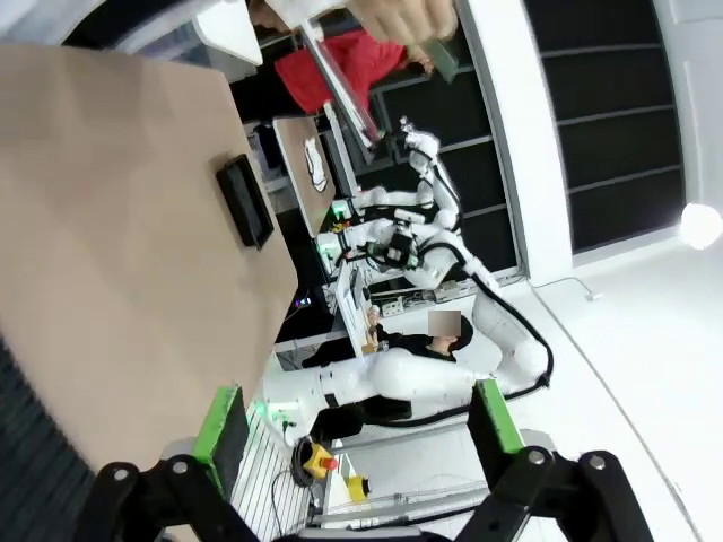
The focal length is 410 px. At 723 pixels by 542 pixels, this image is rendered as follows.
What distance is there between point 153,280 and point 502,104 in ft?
15.233

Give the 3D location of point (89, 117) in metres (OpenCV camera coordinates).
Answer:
(-0.325, -0.190, 0.388)

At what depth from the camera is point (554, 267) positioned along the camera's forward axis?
5018 mm

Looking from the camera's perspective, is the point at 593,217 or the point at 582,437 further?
the point at 593,217

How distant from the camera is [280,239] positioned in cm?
103.0

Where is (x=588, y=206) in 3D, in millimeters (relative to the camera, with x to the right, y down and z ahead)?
(3010, -944, 4817)

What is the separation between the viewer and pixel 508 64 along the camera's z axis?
4.020 metres

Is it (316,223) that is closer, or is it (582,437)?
(316,223)

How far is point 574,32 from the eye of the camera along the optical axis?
3.855 meters

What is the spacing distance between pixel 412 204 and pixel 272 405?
6.428ft

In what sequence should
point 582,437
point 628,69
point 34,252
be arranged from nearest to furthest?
point 34,252, point 582,437, point 628,69

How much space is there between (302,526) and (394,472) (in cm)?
243.8

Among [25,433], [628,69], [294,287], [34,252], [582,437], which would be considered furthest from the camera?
[628,69]

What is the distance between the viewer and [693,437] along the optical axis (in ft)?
7.205

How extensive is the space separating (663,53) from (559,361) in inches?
171.54

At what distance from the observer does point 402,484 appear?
2988 millimetres

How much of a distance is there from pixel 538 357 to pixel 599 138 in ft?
15.690

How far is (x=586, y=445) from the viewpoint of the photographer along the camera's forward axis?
2681mm

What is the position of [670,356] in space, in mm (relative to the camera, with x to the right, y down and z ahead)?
(2905, 744, 3023)

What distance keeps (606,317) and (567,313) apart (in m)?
0.481

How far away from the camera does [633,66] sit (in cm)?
393.5

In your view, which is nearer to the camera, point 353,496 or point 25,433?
point 25,433

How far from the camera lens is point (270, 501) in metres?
0.849
